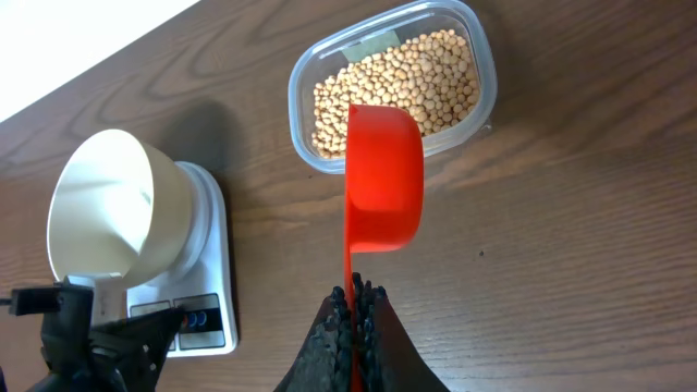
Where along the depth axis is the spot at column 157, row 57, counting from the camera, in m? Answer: 0.511 metres.
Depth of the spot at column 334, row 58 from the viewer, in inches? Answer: 12.1 inches.
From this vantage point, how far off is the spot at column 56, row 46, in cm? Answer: 52.9 centimetres.
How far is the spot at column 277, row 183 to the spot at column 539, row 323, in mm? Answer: 271 millimetres.
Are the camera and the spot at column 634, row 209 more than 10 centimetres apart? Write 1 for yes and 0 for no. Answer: 1
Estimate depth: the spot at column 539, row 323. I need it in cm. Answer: 25.8 centimetres.
